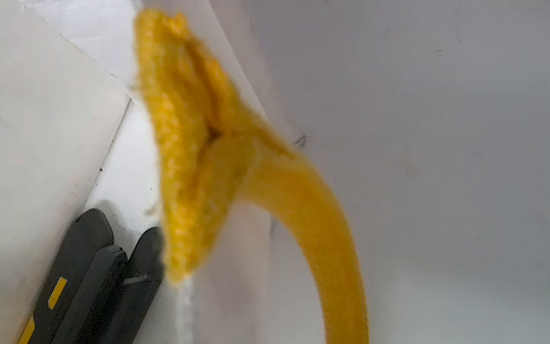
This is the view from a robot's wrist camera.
How far into the scene is the point at (520, 156), counting from the camera?
[A] 30.2 cm
[B] 59.7 cm
[C] 7.8 cm
[D] 15.3 cm
Answer:
[A] 30.2 cm
Does the camera see the point at (435, 49) from a shorter distance than the point at (18, 143)?
[A] No
[B] Yes
Answer:
[A] No
From the point at (520, 156), how far is the point at (18, 143)?
[A] 29.7 cm
[B] 64.9 cm
Answer:
[A] 29.7 cm
distance from camera to the point at (362, 40)?
[A] 20.2 cm
[B] 6.9 cm
[C] 11.8 cm
[D] 34.8 cm
Answer:
[D] 34.8 cm
